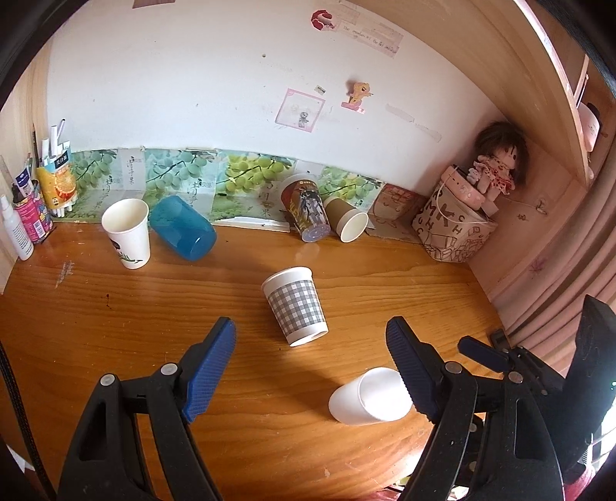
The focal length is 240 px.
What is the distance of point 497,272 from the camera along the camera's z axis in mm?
529

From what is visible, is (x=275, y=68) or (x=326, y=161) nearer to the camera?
(x=275, y=68)

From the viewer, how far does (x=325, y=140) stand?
428 millimetres

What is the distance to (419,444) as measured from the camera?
0.782ft

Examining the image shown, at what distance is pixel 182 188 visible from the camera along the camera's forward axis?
0.429 metres

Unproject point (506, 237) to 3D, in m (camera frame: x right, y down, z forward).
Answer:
(0.569, -0.059, 0.499)

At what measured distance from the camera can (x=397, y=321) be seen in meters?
0.105

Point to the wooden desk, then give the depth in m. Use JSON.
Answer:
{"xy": [116, 320], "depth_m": 0.231}

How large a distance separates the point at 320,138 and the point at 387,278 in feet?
1.019

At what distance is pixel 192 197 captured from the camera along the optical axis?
0.432 m

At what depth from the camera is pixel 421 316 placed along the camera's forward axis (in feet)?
1.373

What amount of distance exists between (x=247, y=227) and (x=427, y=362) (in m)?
0.398

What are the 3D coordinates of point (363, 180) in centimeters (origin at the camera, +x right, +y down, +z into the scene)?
(12.5, -17.5, 50.9)

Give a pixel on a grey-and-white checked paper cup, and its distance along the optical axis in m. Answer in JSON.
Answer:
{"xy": [295, 310], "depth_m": 0.278}

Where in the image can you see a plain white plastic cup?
[368, 397]

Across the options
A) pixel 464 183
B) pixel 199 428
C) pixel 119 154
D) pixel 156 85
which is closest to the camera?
pixel 199 428

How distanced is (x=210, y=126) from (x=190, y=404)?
1.419 feet

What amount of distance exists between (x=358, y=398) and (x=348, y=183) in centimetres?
44.2

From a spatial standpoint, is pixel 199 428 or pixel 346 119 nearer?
pixel 199 428

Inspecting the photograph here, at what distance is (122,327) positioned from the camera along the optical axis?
0.753 feet
